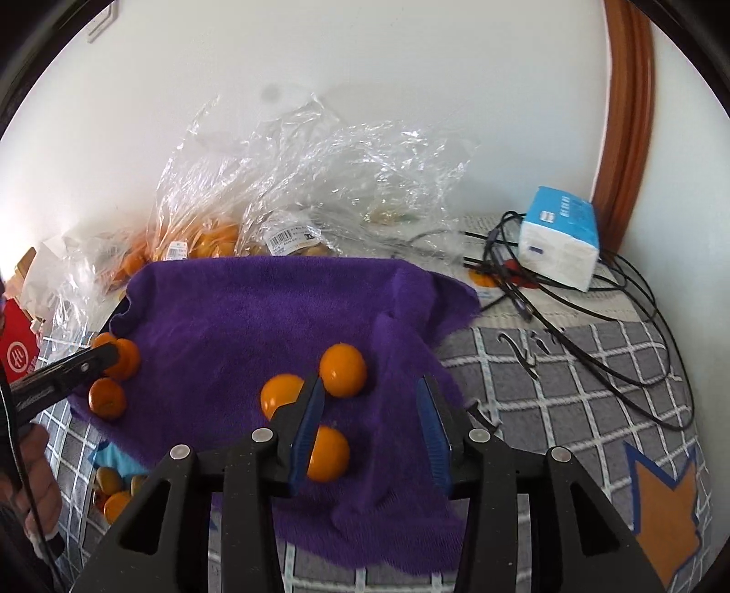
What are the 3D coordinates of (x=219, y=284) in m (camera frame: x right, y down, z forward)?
(-0.161, -0.027, 0.267)

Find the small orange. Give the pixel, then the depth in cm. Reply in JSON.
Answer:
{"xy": [342, 370], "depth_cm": 17.2}

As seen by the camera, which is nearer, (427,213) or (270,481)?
(270,481)

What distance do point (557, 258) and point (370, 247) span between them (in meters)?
0.192

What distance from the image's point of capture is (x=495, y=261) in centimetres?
26.5

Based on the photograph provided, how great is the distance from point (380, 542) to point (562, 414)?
0.150 m

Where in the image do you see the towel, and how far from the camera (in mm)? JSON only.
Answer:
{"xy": [274, 319], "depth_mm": 238}

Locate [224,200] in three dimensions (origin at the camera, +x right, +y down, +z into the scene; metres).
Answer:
(-0.195, -0.146, 0.318)

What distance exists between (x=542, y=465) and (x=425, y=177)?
0.274m

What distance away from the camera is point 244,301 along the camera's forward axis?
25.8 centimetres

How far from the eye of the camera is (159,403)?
7.16 inches

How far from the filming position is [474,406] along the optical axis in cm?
17.0

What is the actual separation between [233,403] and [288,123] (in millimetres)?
313

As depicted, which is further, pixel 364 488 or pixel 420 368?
pixel 420 368

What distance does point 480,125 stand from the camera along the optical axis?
0.283 meters

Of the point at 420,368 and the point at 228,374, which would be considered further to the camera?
the point at 228,374

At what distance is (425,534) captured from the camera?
9.3 cm

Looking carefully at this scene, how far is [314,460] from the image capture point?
5.27 inches

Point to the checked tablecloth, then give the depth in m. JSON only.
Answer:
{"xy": [570, 388], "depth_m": 0.170}

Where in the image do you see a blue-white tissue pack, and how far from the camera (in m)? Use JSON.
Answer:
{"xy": [559, 237], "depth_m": 0.222}

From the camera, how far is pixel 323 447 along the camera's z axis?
0.137 metres
